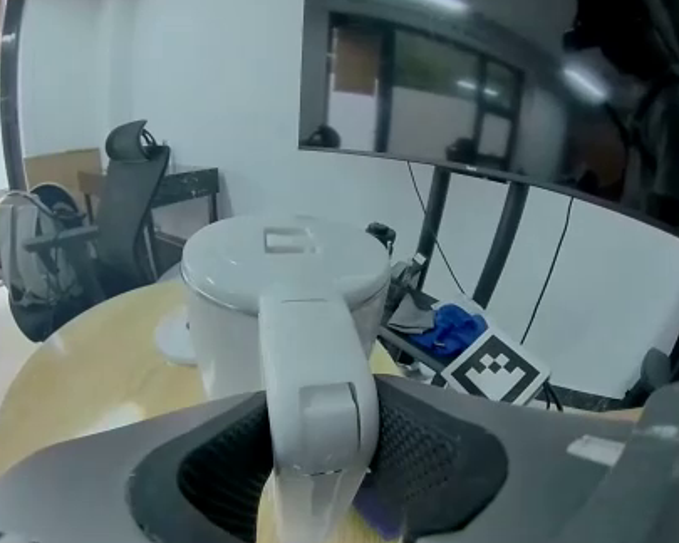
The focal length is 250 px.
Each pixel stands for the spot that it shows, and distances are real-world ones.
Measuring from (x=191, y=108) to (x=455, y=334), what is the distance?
1661 millimetres

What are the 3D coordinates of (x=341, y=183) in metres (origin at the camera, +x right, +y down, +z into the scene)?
(0.013, -0.378, 1.049)

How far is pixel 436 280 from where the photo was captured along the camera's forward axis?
1.04 meters

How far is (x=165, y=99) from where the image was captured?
1169 mm

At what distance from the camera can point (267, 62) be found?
906 millimetres

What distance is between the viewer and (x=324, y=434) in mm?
79

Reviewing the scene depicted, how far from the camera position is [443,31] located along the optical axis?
39.7 cm

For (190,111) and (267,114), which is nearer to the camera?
(267,114)

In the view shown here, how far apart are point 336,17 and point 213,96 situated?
2.885 ft

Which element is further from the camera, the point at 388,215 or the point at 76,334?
the point at 388,215

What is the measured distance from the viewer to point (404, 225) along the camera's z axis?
102.6cm

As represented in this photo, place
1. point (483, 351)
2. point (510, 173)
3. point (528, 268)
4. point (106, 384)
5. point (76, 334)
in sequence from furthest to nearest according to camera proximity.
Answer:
point (528, 268)
point (510, 173)
point (76, 334)
point (106, 384)
point (483, 351)

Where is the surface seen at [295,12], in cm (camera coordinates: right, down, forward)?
(-14.9, -111.7, 76.2)

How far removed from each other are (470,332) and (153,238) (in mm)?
1312

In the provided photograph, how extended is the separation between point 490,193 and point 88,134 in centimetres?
261.1

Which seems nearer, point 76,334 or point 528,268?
point 76,334

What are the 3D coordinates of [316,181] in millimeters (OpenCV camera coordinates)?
(-100, -404, 1088)

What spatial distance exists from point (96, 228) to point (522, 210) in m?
1.17

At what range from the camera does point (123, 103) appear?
1.23 meters

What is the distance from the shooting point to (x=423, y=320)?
0.58 meters

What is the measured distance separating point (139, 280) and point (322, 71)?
1.03m

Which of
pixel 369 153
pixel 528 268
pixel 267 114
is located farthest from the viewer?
pixel 267 114

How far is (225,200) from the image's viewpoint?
1.32 metres
